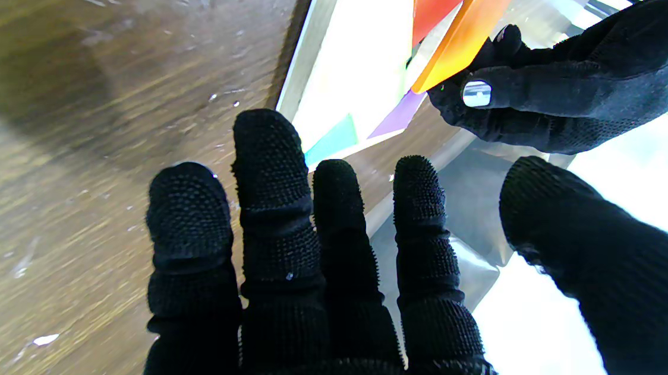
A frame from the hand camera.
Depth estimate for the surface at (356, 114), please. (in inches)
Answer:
7.8 in
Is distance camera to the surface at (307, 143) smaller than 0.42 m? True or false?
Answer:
True
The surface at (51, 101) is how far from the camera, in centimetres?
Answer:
8.1 cm
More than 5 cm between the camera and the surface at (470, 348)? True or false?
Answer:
True
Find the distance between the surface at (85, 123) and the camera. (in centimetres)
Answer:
9.1 cm
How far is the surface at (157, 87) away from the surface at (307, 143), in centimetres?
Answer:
8.9 cm
